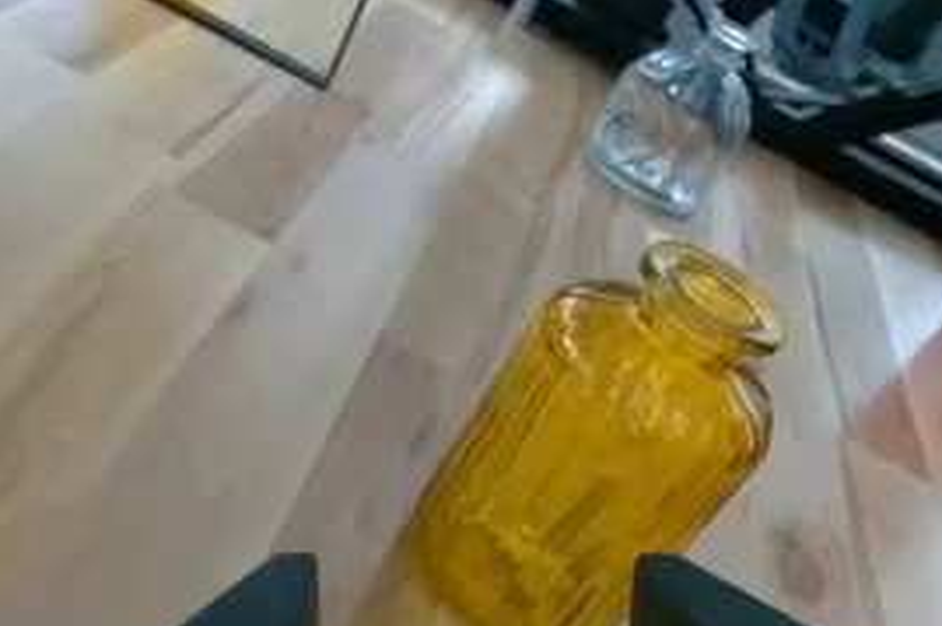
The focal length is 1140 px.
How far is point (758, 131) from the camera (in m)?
0.692
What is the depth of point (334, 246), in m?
0.389
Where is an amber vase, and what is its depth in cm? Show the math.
Pixel: (611, 445)
Edge pixels: (457, 611), (744, 277)
Span in pixels = √((744 - 457)² + (611 - 277)²) = 440 px
Actual span ≈ 10.4 cm
Distance = focal length × actual span / span in pixels = 1140 × 10.4 / 440 = 26.9 cm
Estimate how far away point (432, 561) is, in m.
0.285
